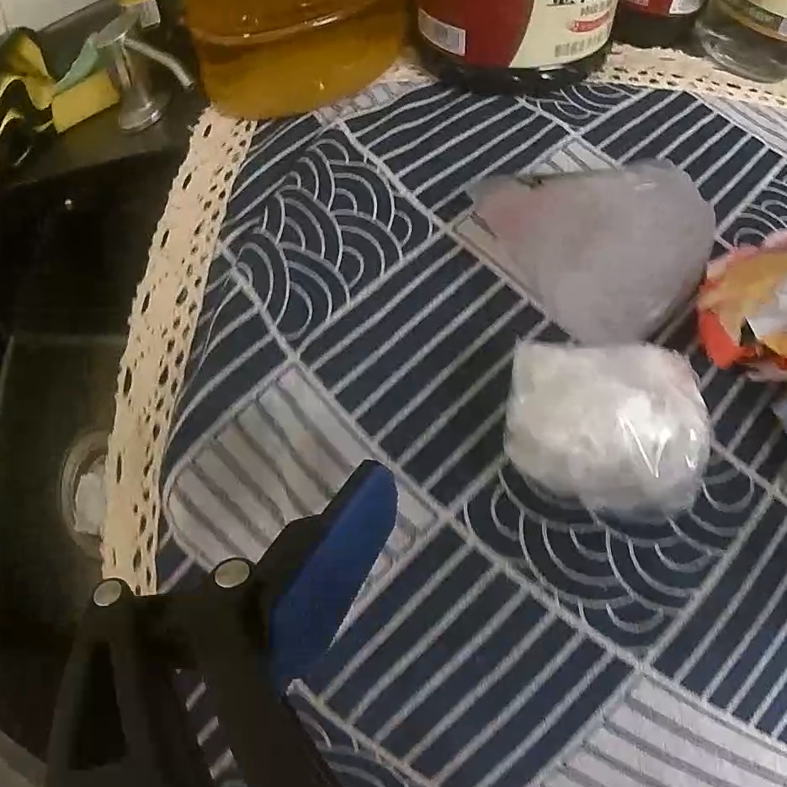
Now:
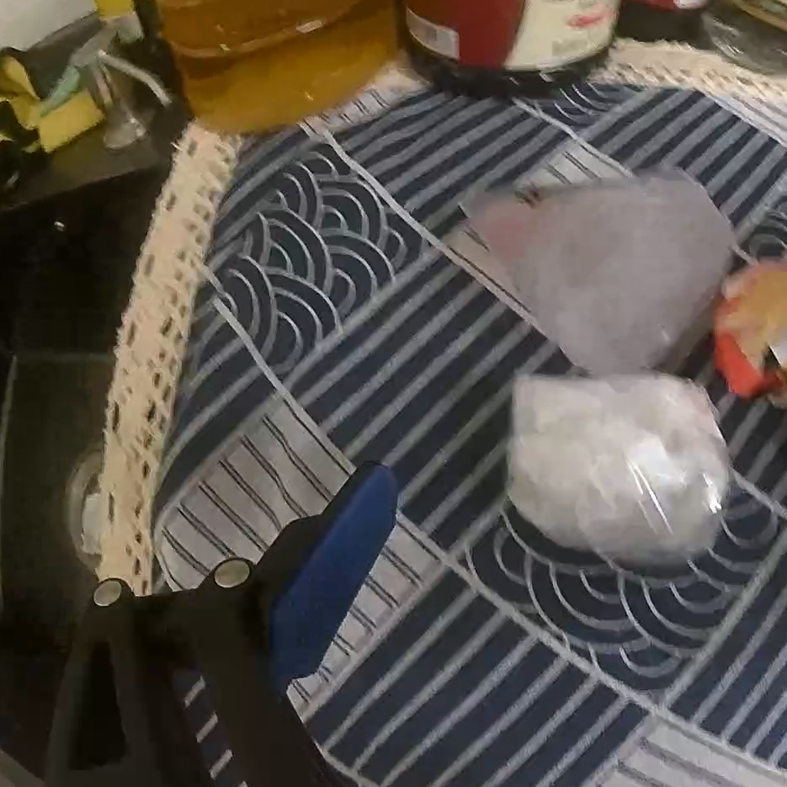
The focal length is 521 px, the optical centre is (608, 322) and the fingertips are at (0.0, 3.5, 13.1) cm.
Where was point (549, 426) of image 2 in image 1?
[546, 384]
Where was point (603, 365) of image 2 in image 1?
[595, 337]
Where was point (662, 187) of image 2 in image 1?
[652, 177]
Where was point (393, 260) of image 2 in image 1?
[401, 240]
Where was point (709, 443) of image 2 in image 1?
[690, 403]
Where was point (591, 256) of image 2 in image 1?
[585, 238]
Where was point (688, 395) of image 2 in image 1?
[672, 362]
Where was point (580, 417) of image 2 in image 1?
[574, 376]
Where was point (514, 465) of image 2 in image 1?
[513, 422]
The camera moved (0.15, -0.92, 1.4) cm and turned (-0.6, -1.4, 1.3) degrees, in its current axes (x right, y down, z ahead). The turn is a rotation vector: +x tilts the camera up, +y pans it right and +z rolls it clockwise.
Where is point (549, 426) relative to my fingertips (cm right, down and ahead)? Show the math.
Match in image 1: (546, 384)
Lens distortion: small
Corrected for the turn = (546, 384) rotated by (0.6, 1.4, -1.3) degrees = (560, 380)
Parallax in y = 380 - 426 = -46 px
Pixels from centre = 380 - 322 = 58 px
Depth = (focal length * move down - pixels from centre * move ahead) / parallax = (521 * (-0.92) - 58 * 1.4) / (-46) = (-479.32 - 81.2) / (-46) = -560.52 / (-46) = 12.2 cm
Right of the camera = (x - centre x) * depth / focal length = (549 - 608) * 12.2 / 521 = -1.4 cm
Down from the camera = (y - centre y) * depth / focal length = (426 - 322) * 12.2 / 521 = 2.4 cm
From the fingertips = (right, down, depth) - fingertips = (-1.4, 2.4, 12.2) - (0.0, 3.5, 13.1) = (-1.4, -1.1, -0.9) cm
Is that point where the fingertips would close? maybe
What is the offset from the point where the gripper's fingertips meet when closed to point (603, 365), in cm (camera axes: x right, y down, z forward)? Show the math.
Match in image 1: (595, 337)
Lens distortion: small
Corrected for the turn = (595, 337) rotated by (0.6, 1.4, -1.3) degrees = (608, 332)
Parallax in y = 332 - 365 = -33 px
Pixels from centre = 332 - 322 = 10 px
Depth = (focal length * move down - pixels from centre * move ahead) / parallax = (521 * (-0.92) - 10 * 1.4) / (-33) = (-479.32 - 14) / (-33) = -493.32 / (-33) = 14.9 cm
Right of the camera = (x - centre x) * depth / focal length = (603 - 608) * 14.9 / 521 = -0.1 cm
Down from the camera = (y - centre y) * depth / focal length = (365 - 322) * 14.9 / 521 = 1.2 cm
From the fingertips = (right, down, depth) - fingertips = (-0.1, 1.2, 14.9) - (0.0, 3.5, 13.1) = (-0.1, -2.3, 1.8) cm
Is that point where the fingertips would close? no
